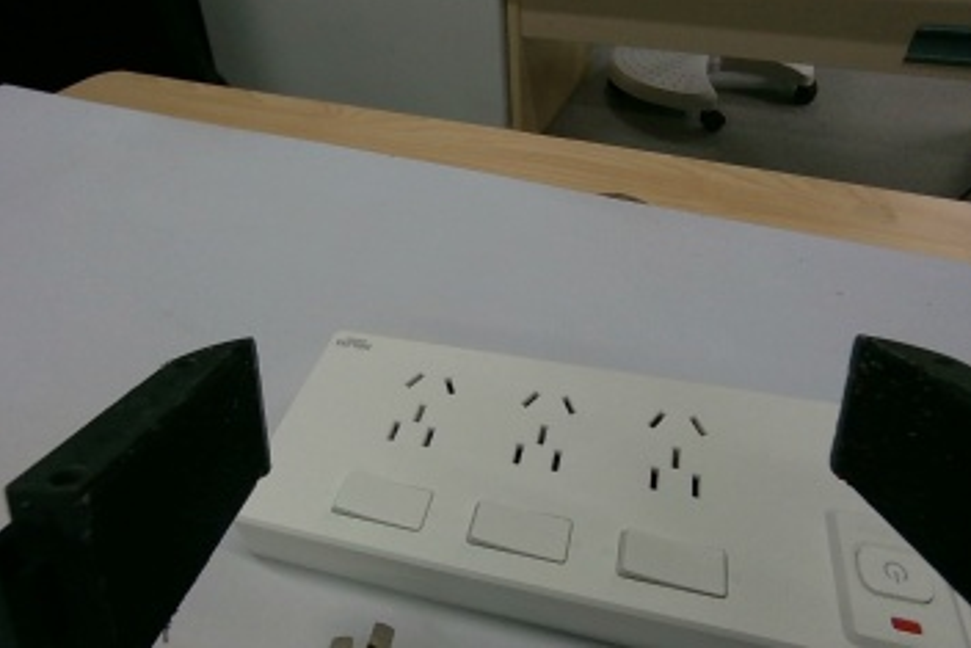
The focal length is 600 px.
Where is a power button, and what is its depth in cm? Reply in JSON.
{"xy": [895, 572], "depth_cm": 16.1}
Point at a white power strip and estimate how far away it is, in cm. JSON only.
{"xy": [613, 505], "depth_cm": 18.2}
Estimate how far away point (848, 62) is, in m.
1.15
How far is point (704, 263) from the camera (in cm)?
30.0
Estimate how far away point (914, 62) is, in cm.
110.8
